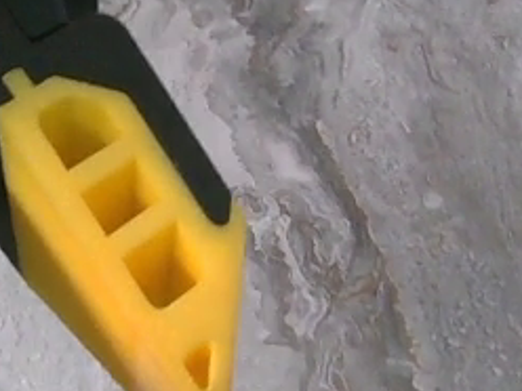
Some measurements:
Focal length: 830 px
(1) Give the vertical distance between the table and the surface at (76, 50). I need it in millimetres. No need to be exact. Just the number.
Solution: 269
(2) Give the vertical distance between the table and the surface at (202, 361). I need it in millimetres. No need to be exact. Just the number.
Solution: 240
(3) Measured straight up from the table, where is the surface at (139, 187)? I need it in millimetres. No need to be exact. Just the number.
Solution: 253
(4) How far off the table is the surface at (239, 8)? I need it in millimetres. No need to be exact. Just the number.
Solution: 0
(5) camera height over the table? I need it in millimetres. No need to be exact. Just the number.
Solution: 351
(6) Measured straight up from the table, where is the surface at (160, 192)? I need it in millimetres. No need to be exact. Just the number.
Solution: 255
